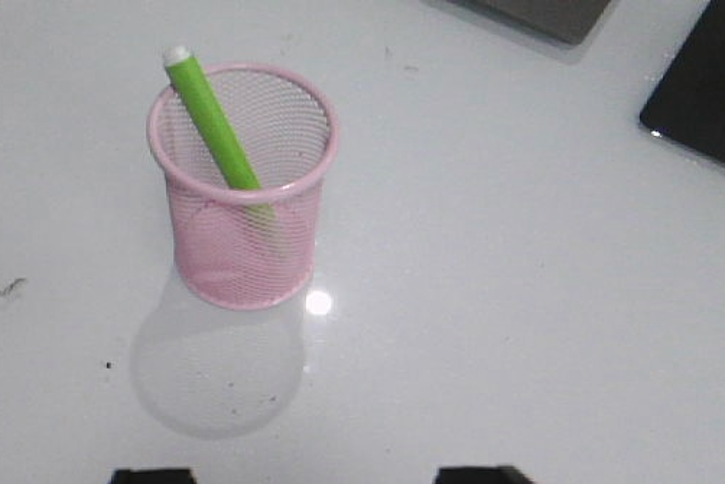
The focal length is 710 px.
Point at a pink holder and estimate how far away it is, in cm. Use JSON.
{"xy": [243, 242], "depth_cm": 34.4}
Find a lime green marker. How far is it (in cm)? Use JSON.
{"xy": [185, 72], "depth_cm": 32.3}
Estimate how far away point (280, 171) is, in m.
0.38
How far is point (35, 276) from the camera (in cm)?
39.9
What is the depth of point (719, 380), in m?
0.39
